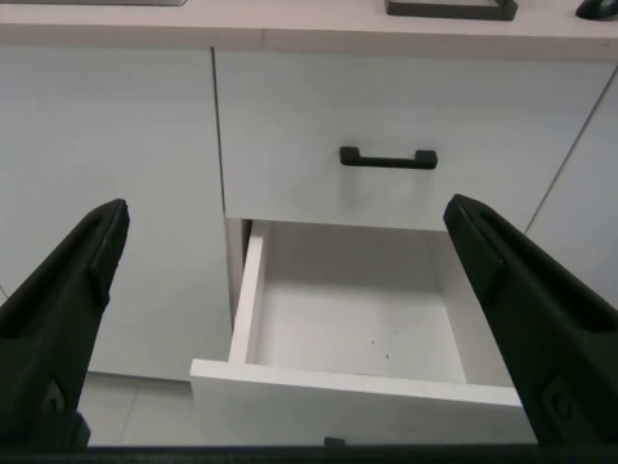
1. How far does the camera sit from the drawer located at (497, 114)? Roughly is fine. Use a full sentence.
The drawer located at (497, 114) is at a depth of 42 centimetres.
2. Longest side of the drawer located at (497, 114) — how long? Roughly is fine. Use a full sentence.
The span of the drawer located at (497, 114) along its longest direction is 36 centimetres.
